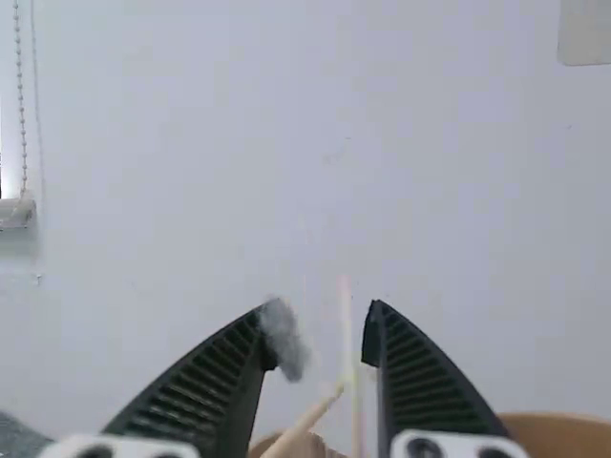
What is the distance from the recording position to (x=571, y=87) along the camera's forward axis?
0.274m

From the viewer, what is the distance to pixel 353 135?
327 millimetres

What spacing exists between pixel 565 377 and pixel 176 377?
0.278 meters

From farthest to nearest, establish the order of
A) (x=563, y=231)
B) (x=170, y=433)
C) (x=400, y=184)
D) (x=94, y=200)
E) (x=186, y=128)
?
1. (x=94, y=200)
2. (x=186, y=128)
3. (x=400, y=184)
4. (x=563, y=231)
5. (x=170, y=433)

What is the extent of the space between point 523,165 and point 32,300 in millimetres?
502

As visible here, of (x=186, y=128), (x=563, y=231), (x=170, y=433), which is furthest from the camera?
(x=186, y=128)

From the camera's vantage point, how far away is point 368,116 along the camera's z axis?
1.059 ft

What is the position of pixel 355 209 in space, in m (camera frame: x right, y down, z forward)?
(0.031, -0.016, 0.331)

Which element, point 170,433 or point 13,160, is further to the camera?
point 13,160

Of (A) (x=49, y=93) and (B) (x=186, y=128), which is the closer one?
(B) (x=186, y=128)

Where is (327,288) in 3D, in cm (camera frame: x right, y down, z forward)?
(1.0, 4.7, 34.3)

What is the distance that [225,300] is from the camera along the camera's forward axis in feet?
1.247

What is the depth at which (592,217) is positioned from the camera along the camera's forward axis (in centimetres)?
27.3

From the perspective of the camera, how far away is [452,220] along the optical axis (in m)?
0.304

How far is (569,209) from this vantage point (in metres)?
0.278

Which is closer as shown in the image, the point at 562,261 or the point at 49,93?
the point at 562,261

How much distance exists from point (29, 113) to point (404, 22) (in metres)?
0.391

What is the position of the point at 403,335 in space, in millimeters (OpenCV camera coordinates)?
(22, 26, 107)

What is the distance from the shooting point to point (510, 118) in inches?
11.34

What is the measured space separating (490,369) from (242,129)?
0.264m

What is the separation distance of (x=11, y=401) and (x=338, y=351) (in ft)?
1.367

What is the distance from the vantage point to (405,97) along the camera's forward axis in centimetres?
31.2

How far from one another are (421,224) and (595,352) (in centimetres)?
13.6
